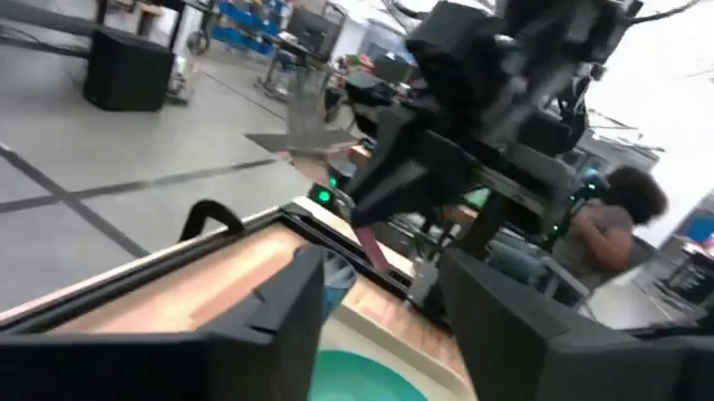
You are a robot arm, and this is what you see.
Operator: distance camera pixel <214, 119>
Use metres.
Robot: 3.65 m.
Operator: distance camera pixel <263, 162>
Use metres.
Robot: 3.28 m.
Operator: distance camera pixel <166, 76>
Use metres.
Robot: 3.02 m.
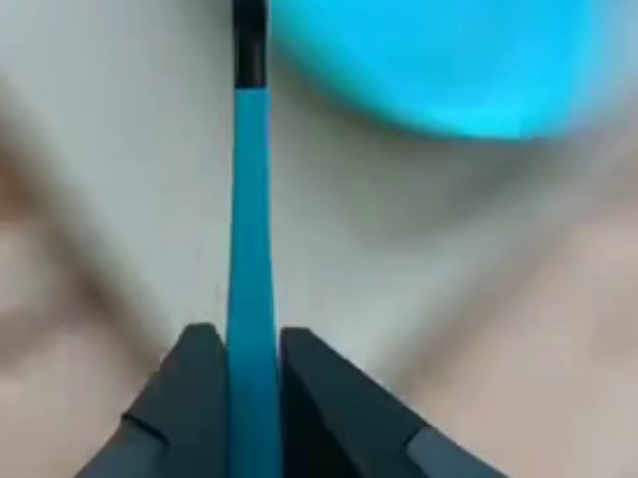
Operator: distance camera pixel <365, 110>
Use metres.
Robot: 0.36 m.
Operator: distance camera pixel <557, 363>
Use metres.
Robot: 0.41 m.
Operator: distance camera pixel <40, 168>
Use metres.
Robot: 0.26 m.
